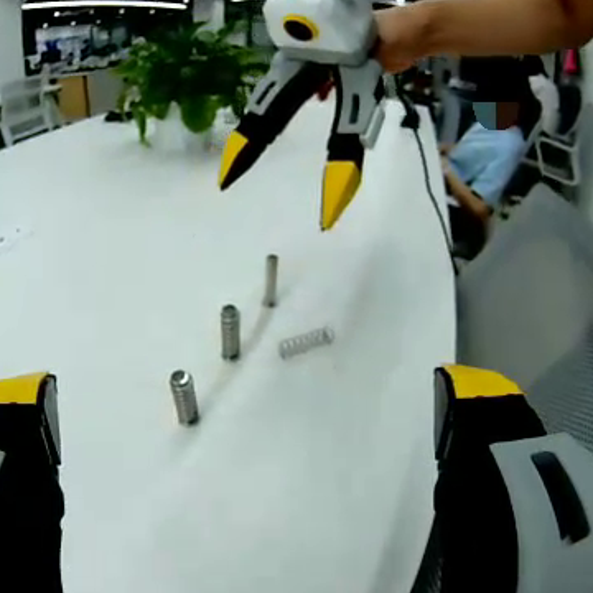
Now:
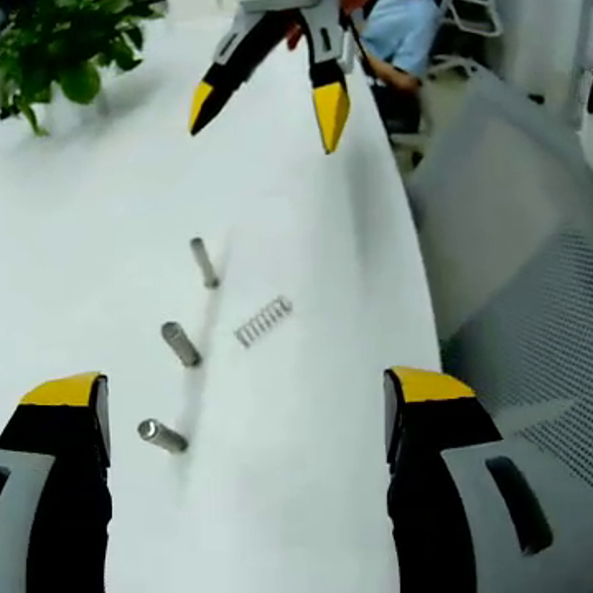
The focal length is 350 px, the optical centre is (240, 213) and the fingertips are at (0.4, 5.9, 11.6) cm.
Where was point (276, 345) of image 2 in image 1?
[312, 366]
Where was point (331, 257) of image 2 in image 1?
[378, 313]
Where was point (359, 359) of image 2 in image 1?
[389, 399]
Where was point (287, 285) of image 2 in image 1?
[334, 322]
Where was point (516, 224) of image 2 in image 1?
[548, 330]
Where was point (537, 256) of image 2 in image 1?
[564, 359]
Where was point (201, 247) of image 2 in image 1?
[274, 264]
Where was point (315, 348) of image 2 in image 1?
[349, 377]
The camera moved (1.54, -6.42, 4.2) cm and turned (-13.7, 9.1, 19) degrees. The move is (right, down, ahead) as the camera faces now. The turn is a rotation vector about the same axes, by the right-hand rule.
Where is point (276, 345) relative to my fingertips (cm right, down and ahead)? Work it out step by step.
In image 1: (312, 366)
Lens distortion: large, but it mostly cancels out here
Without the rotation = (312, 366) rotated by (13.7, -9.1, -19) degrees = (282, 253)
Shift in y = 253 − 345 = -92 px
Pixels from centre = 253 − 213 = 40 px
Depth = (focal length × move down − pixels from centre × move ahead) / shift = (350 × (-6.42) − 40 × 4.2) / (-92) = (-2247 − 168) / (-92) = -2415 / (-92) = 26.2 cm
Right of the camera ≈ 2.9 cm
Down from the camera ≈ 10.5 cm
Offset = (right, down, depth) − fingertips = (2.9, 10.5, 26.2) − (0.4, 5.9, 11.6) = (2.5, 4.6, 14.6) cm
Is that point where the fingertips would close? no
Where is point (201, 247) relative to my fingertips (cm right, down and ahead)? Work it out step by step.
In image 1: (274, 264)
Lens distortion: small
Without the rotation = (274, 264) rotated by (13.7, -9.1, -19) degrees = (220, 177)
Shift in y = 177 − 247 = -70 px
Pixels from centre = 177 − 213 = -36 px
Depth = (focal length × move down − pixels from centre × move ahead) / shift = (350 × (-6.42) − (-36) × 4.2) / (-70) = (-2247 − (-151.2)) / (-70) = -2095.8 / (-70) = 29.9 cm
Right of the camera = (x − centre x) × depth / focal length = (201 − 240) × 29.9 / 350 = -3.3 cm
Down from the camera = (y − centre y) × depth / focal length = (247 − 213) × 29.9 / 350 = 2.9 cm
Offset = (right, down, depth) − fingertips = (-3.3, 2.9, 29.9) − (0.4, 5.9, 11.6) = (-3.7, -3.0, 18.3) cm
Is that point where the fingertips would close? no
